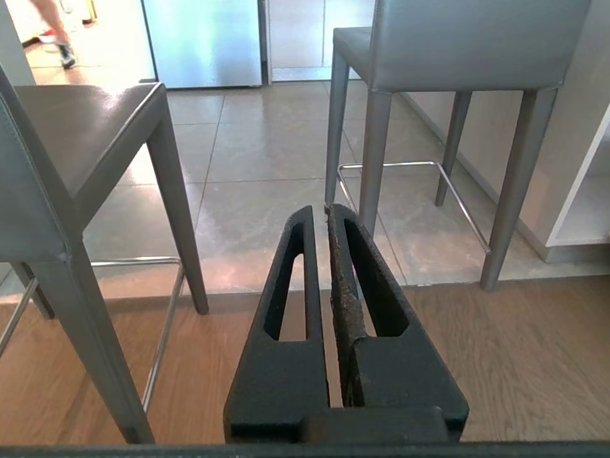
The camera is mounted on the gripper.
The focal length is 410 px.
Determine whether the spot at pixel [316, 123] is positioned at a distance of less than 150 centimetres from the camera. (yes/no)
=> no
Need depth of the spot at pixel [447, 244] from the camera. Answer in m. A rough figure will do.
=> 1.24 metres
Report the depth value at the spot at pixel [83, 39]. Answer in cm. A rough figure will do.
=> 336 centimetres
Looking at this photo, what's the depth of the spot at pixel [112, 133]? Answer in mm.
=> 503 millimetres
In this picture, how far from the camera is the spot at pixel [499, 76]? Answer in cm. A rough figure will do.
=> 77 centimetres
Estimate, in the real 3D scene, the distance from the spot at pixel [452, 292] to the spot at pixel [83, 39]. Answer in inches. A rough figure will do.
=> 143 inches
